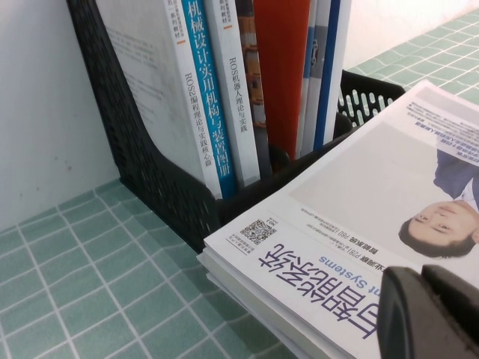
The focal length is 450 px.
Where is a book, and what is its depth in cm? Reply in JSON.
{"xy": [223, 26], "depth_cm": 32.8}
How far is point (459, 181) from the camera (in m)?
0.37
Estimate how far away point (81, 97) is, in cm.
53.4
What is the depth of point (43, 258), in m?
0.50
